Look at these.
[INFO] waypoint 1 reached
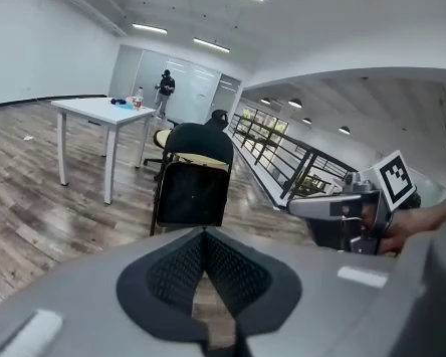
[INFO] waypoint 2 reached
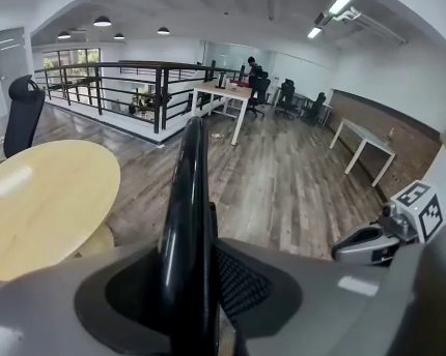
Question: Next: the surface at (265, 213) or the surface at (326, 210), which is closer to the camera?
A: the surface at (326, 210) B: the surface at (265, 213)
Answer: B

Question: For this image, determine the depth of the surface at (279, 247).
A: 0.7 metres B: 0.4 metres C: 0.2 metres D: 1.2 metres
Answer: D

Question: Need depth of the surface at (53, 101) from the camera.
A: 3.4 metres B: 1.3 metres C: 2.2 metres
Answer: C

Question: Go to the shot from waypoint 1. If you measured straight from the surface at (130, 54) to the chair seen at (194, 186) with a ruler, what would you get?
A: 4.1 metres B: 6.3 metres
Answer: B

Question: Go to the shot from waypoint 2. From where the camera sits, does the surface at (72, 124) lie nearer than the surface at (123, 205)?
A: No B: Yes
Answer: A

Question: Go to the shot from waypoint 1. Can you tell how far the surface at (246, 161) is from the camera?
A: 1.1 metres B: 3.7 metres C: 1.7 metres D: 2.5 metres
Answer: B

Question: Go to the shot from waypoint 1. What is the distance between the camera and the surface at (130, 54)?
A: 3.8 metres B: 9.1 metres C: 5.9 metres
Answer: A

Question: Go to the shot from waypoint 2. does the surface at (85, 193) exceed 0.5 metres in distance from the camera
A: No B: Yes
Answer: A

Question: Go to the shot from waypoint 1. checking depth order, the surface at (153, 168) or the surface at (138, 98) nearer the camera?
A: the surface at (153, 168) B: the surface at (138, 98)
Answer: B

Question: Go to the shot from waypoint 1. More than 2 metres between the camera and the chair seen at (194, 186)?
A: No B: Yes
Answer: A

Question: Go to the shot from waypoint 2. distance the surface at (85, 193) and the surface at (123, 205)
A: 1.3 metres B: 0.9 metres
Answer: B

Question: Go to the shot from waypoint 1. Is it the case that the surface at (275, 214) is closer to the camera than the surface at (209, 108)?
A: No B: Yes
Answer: B

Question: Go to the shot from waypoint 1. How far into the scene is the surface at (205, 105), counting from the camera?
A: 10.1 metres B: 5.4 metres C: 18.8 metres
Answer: B

